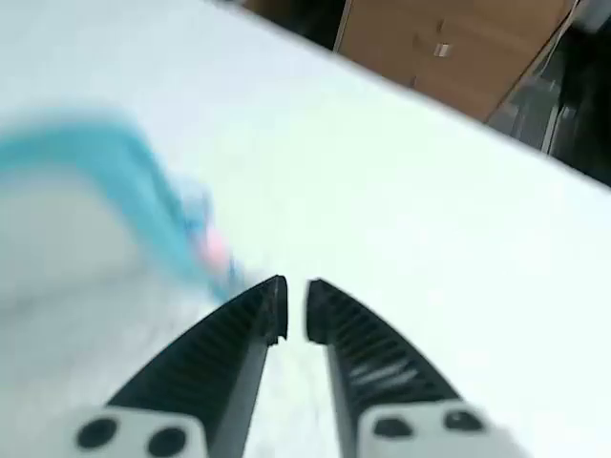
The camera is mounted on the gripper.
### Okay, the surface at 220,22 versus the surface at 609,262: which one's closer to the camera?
the surface at 609,262

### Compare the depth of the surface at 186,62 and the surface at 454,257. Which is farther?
the surface at 186,62

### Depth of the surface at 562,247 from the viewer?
approximately 40.3 cm

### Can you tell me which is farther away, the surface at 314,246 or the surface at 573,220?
the surface at 573,220

